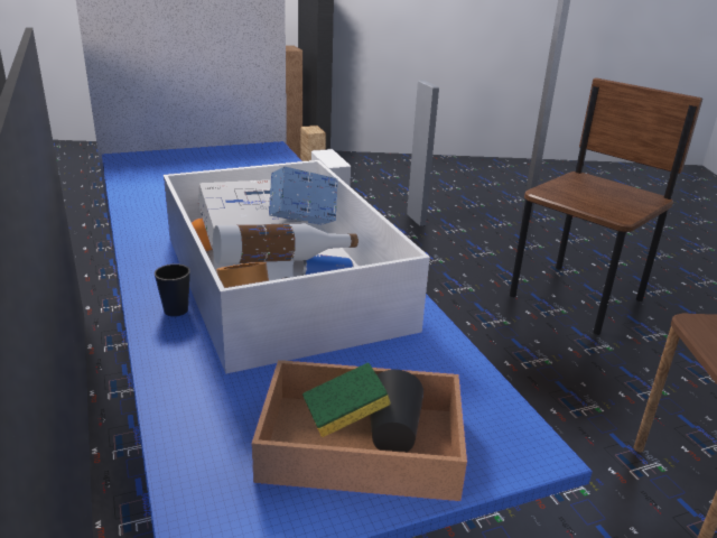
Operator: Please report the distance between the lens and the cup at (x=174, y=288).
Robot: Around 1.30 m.
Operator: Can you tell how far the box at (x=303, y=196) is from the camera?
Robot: Around 1.49 m.
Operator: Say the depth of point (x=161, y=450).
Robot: Around 1.00 m.
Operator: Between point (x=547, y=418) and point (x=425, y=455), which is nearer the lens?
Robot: Point (x=425, y=455).
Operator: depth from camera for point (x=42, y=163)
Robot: Around 1.67 m.
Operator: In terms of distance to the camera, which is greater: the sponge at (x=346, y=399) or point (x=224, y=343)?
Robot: Point (x=224, y=343).
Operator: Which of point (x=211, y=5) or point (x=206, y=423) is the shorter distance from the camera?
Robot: Point (x=206, y=423).
